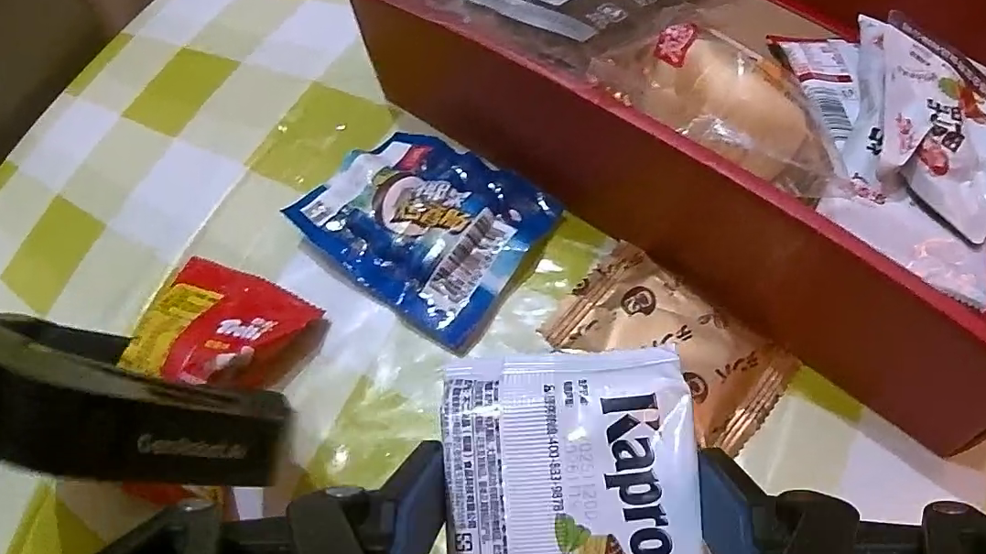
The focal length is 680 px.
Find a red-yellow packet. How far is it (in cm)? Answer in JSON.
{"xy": [219, 324], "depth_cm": 21.9}
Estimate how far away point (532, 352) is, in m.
0.23
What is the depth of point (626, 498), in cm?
12.8
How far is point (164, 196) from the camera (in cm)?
27.6
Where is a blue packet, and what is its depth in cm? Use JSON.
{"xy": [432, 230], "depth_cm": 24.3}
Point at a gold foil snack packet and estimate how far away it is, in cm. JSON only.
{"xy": [625, 304], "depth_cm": 23.0}
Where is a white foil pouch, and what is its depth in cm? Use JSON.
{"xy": [574, 539], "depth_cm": 12.5}
